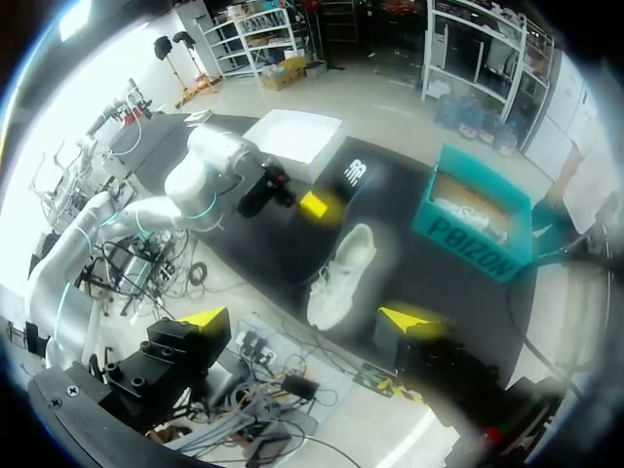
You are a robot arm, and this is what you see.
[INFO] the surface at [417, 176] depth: 65.9 cm
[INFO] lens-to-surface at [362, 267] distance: 51.7 cm
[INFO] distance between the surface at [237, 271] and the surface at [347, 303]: 36.4 cm
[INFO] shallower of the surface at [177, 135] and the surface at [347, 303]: the surface at [347, 303]
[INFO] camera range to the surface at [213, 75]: 347.5 cm
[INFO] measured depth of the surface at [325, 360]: 107.1 cm
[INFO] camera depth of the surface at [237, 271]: 64.2 cm
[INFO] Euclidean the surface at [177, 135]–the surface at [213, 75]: 409.3 cm
